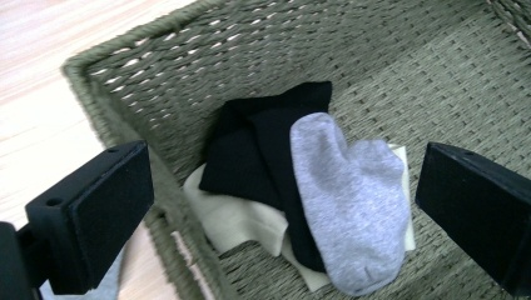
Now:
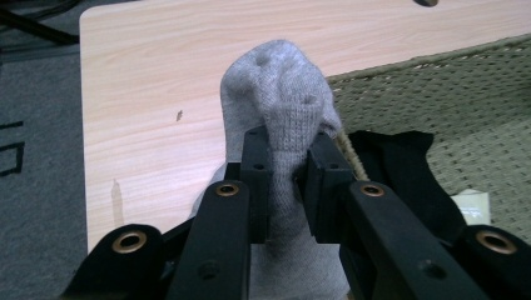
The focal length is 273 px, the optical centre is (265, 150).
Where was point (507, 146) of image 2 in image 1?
[431, 74]
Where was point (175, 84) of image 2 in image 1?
out of view
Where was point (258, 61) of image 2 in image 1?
moved
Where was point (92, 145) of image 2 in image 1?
out of view
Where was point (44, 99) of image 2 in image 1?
out of view
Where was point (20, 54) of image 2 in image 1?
out of view
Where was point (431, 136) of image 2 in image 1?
[329, 85]
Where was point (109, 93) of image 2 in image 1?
out of view
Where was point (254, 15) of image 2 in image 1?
out of view
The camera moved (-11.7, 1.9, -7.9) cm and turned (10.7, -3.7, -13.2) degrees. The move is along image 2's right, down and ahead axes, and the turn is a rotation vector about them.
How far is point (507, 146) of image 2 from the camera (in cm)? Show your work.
In image 1: (431, 74)
Lens distortion: small
Corrected for the turn = (431, 74) rotated by (-10.7, 3.7, 13.2) degrees = (460, 167)
Parallax in x = 460 - 507 = -47 px
Pixels from centre = 460 - 265 = 195 px
Depth = (focal length · move right - pixels from centre · move ahead) / parallax = (273 · (-11.7) - 195 · (-7.9)) / (-47) = (-3194.1 - (-1540.5)) / (-47) = -1653.6 / (-47) = 35.2 cm
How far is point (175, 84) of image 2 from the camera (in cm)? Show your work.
In image 1: out of view, so can't triangulate
Estimated depth ≈ 35.7 cm
